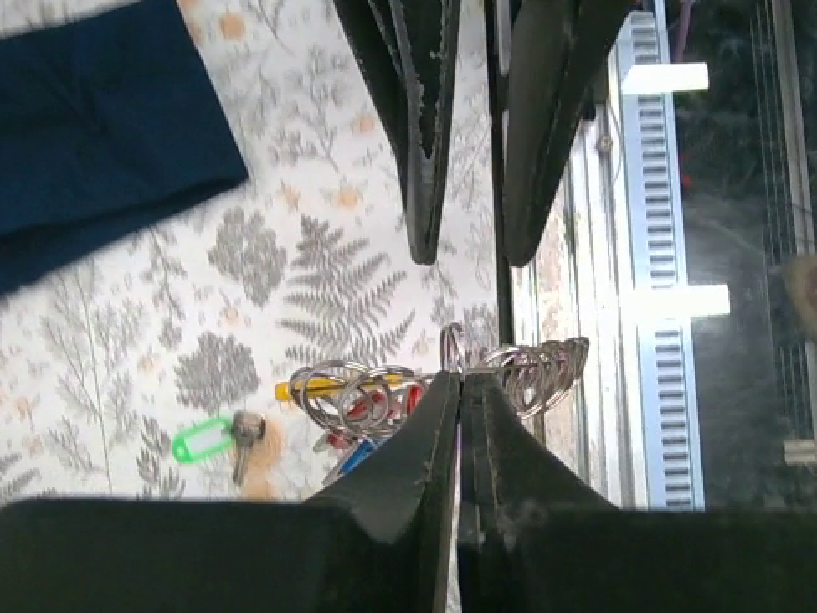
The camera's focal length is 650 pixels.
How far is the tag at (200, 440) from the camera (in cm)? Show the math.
Actual span ≈ 4.6 cm
Endpoints: (171, 452), (230, 429)
Span in the image = sqrt((230 - 171)^2 + (452 - 429)^2) = 63 px
Distance from the camera = focal length * actual span / span in the image = 650 * 4.6 / 63 = 47.5 cm
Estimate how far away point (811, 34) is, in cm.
49.7
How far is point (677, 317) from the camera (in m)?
0.474
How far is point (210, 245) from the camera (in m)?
0.485
